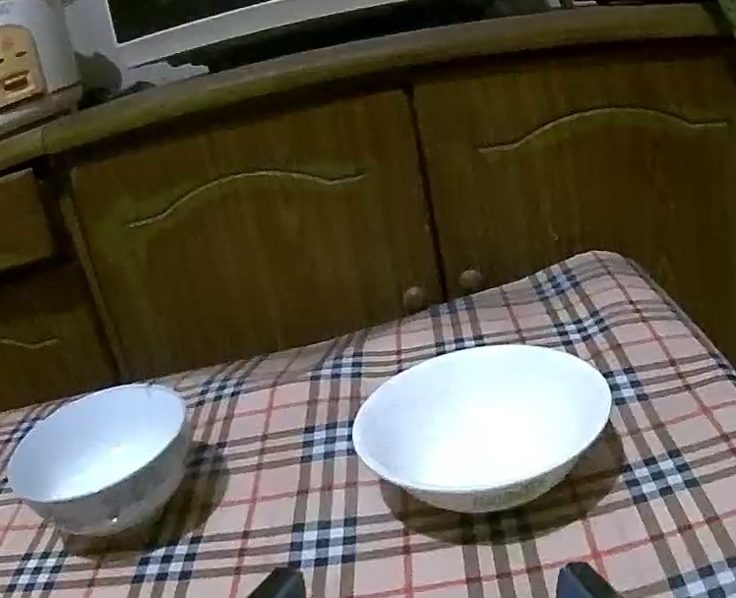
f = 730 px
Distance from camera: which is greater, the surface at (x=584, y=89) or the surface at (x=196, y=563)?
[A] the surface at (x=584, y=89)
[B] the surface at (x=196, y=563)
A
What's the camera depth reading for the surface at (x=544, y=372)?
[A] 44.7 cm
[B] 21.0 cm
A
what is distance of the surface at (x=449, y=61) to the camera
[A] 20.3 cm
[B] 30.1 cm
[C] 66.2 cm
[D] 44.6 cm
C
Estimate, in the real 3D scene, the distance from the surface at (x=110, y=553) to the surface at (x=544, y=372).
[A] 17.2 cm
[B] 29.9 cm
B
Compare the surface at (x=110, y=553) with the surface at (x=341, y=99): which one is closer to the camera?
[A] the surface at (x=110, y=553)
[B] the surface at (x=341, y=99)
A
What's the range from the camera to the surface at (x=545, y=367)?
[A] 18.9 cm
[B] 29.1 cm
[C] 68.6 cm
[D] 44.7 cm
D
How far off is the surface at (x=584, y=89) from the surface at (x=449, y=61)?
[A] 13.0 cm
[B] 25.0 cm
A
